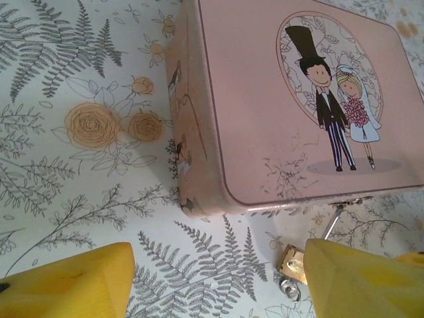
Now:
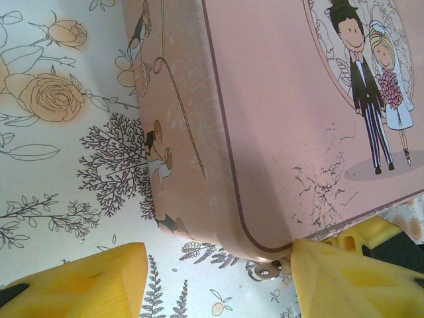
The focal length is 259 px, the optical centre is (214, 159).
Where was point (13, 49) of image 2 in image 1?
[118, 104]
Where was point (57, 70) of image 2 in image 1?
[143, 110]
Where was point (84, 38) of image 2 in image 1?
[151, 86]
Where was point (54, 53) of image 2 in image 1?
[138, 100]
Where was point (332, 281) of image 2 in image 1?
on the gripper
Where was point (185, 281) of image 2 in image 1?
[247, 227]
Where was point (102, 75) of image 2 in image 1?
[167, 107]
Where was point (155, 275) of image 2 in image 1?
[228, 225]
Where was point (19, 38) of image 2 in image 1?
[119, 97]
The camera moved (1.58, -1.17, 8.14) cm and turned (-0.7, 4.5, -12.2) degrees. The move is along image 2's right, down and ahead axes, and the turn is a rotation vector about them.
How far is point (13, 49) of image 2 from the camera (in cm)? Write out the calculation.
Match in image 1: (118, 104)
Lens distortion: small
Without the rotation = (118, 104) rotated by (0.7, -4.5, 12.2) degrees = (109, 77)
Disparity in x = 109 - 13 = 96 px
Pixels from centre = 109 - 214 = -105 px
Depth = (focal length × move right - pixels from centre × move ahead) / disparity = (259 × 1.58 - (-105) × 8.14) / 96 = (409.22 - (-854.7)) / 96 = 1263.92 / 96 = 13.2 cm
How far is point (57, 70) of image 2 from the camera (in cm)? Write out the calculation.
Match in image 1: (143, 110)
Lens distortion: small
Without the rotation = (143, 110) rotated by (0.7, -4.5, 12.2) degrees = (133, 89)
Disparity in x = 133 - 57 = 76 px
Pixels from centre = 133 - 214 = -81 px
Depth = (focal length × move right - pixels from centre × move ahead) / disparity = (259 × 1.58 - (-81) × 8.14) / 76 = (409.22 - (-659.34)) / 76 = 1068.56 / 76 = 14.1 cm
